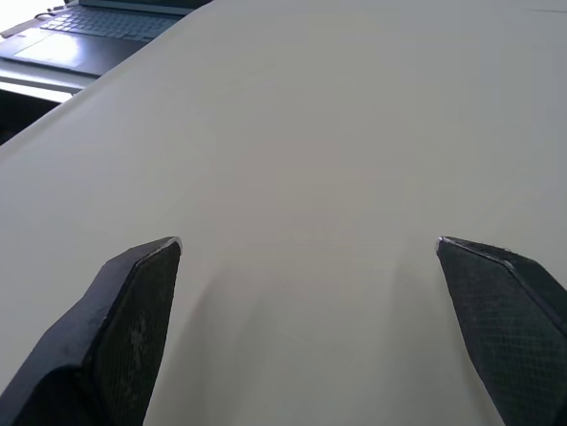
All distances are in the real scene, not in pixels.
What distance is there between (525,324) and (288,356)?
6.0 cm

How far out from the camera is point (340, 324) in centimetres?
11.1

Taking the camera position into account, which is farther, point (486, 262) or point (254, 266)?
point (254, 266)

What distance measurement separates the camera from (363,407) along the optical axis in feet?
0.305

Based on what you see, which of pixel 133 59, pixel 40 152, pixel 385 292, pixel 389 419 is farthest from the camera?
pixel 133 59

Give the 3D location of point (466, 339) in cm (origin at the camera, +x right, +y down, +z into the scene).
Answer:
(4.1, 2.9, 8.6)

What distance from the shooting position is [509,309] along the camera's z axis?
0.070 m

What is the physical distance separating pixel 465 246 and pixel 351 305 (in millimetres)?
40

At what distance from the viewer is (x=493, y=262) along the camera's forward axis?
0.075 m

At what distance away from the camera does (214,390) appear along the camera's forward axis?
99mm

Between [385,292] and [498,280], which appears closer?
[498,280]

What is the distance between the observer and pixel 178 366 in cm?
10.5

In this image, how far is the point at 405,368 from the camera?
0.098 metres

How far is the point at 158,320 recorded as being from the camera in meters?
0.081

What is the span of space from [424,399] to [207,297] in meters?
0.068

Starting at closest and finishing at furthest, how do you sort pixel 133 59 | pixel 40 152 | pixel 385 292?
pixel 385 292, pixel 40 152, pixel 133 59

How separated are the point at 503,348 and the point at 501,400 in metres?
0.010

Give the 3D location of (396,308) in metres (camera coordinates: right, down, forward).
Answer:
(0.033, 0.028, 0.111)

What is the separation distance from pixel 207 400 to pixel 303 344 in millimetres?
30

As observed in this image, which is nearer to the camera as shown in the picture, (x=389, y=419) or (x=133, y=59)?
(x=389, y=419)

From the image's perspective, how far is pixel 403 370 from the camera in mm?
97

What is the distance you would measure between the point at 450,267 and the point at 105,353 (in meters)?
0.076

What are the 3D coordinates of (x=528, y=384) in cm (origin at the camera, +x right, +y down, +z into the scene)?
(4.2, 2.9, 6.5)
